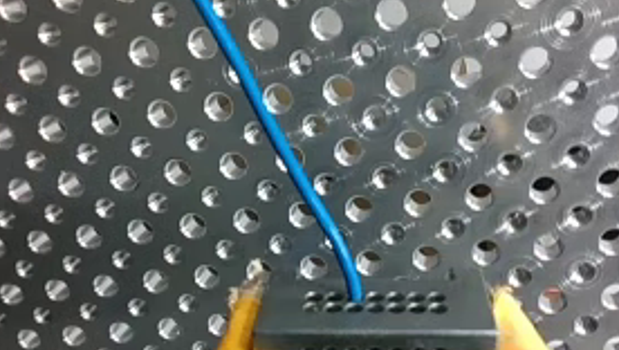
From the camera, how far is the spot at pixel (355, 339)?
11.4 cm

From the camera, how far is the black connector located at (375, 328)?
11.4 cm

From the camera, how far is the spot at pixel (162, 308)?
25.5 cm

